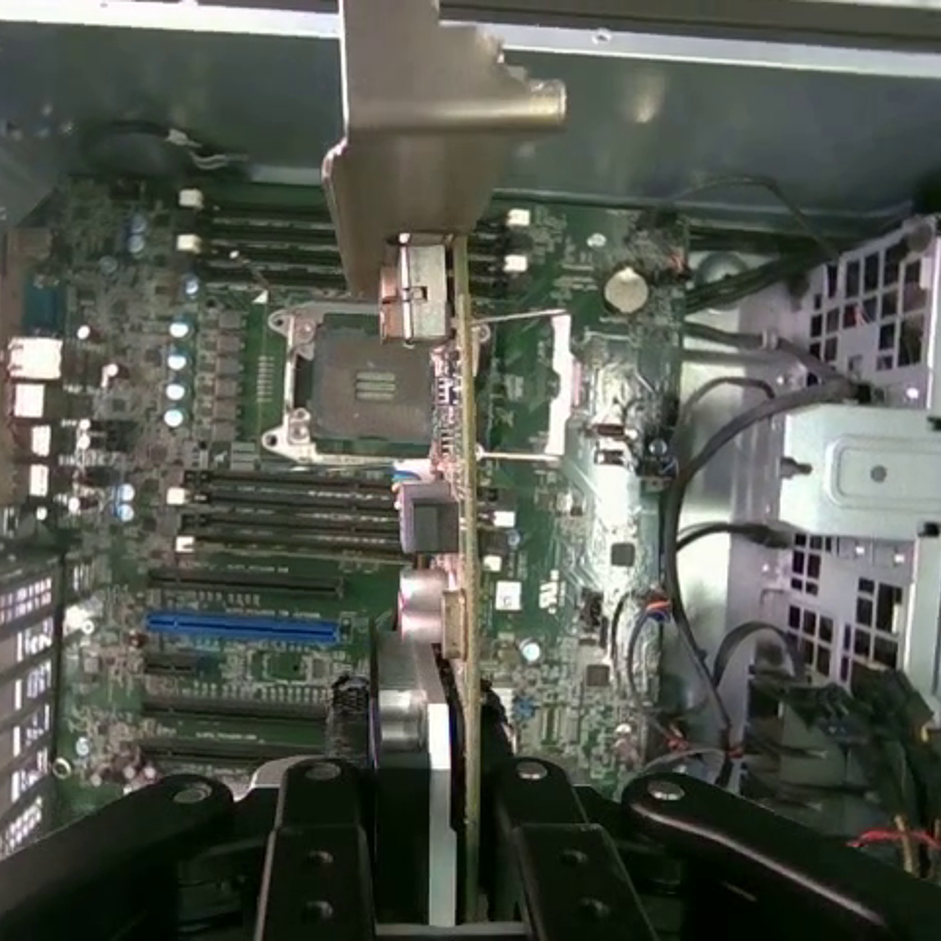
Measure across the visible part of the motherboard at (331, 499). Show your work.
Actual span ≈ 29.4 cm
Opposite edges: (16, 494), (655, 506)
Apparent span = √((655 - 16)² + (506 - 494)²) = 639 px
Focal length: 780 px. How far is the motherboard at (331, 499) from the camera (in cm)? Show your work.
Depth = focal length × actual span / apparent span = 780 × 29.4 / 639 = 35.9 cm
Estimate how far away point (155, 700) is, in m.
0.365
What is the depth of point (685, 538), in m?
0.366
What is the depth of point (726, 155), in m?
0.294
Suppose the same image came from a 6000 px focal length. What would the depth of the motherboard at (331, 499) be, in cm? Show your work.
Depth = focal length × actual span / apparent span = 6000 × 29.4 / 639 = 276.1 cm
